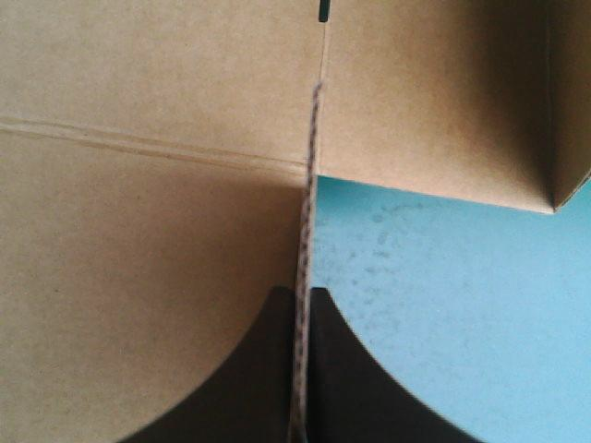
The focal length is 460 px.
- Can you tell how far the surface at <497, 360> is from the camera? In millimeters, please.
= 290
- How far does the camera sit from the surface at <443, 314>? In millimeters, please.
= 275
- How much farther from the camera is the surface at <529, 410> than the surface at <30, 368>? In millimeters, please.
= 106
